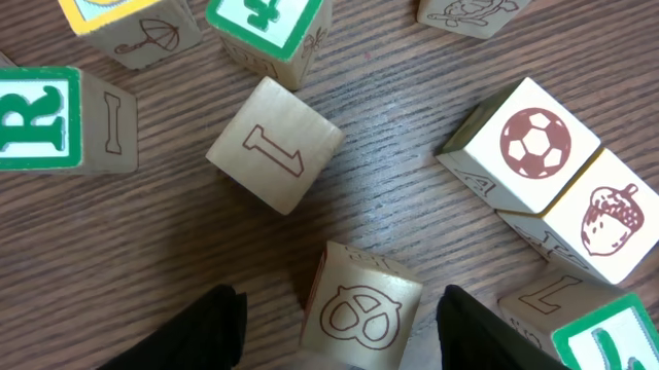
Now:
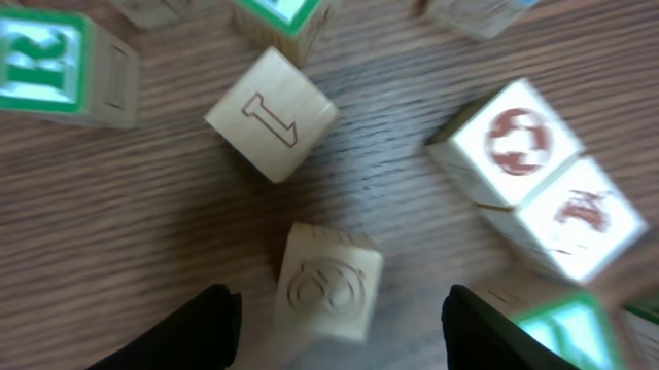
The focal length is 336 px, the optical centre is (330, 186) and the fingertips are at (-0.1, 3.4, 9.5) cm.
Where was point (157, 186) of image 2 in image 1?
[164, 228]
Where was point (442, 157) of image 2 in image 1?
[455, 166]
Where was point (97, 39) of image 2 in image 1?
[90, 89]
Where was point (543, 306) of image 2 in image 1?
[590, 315]
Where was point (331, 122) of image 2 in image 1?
[336, 145]
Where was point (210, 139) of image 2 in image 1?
[213, 173]
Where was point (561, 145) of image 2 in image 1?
[580, 142]
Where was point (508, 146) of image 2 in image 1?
[523, 149]
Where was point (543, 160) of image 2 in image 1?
[561, 160]
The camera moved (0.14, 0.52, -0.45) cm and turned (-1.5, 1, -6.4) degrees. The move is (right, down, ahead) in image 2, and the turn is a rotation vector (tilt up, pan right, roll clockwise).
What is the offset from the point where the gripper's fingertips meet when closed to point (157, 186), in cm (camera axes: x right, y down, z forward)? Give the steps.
Match in image 1: (164, 228)
Lens distortion: small
Without the rotation = (164, 228) rotated by (1.5, -1, 6.4) degrees = (154, 200)
Disparity in y = 200 - 186 = 14 px
Pixels from centre = 200 - 186 = 14 px
Depth = (focal length * move down - pixels from centre * move ahead) / disparity = (336 * 0.52 - 14 * (-0.45)) / 14 = (174.72 - (-6.3)) / 14 = 181.02 / 14 = 12.9 cm
Right of the camera = (x - centre x) * depth / focal length = (157 - 330) * 12.9 / 336 = -6.6 cm
Down from the camera = (y - centre y) * depth / focal length = (186 - 186) * 12.9 / 336 = 0.0 cm
Offset = (right, down, depth) - fingertips = (-6.6, 0.0, 12.9) - (-0.1, 3.4, 9.5) = (-6.5, -3.4, 3.4) cm
Would the fingertips close on that exact spot? no
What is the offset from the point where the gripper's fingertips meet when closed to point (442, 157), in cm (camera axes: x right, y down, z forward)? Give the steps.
Match in image 1: (455, 166)
Lens distortion: small
Without the rotation = (455, 166) rotated by (1.5, -1, 6.4) degrees = (450, 171)
Disparity in y = 171 - 157 = 14 px
Pixels from centre = 171 - 186 = -15 px
Depth = (focal length * move down - pixels from centre * move ahead) / disparity = (336 * 0.52 - (-15) * (-0.45)) / 14 = (174.72 - 6.75) / 14 = 167.97 / 14 = 12.0 cm
Right of the camera = (x - centre x) * depth / focal length = (442 - 330) * 12.0 / 336 = 4.0 cm
Down from the camera = (y - centre y) * depth / focal length = (157 - 186) * 12.0 / 336 = -1.0 cm
Offset = (right, down, depth) - fingertips = (4.0, -1.0, 12.0) - (-0.1, 3.4, 9.5) = (4.1, -4.4, 2.5) cm
Would the fingertips close on that exact spot? no
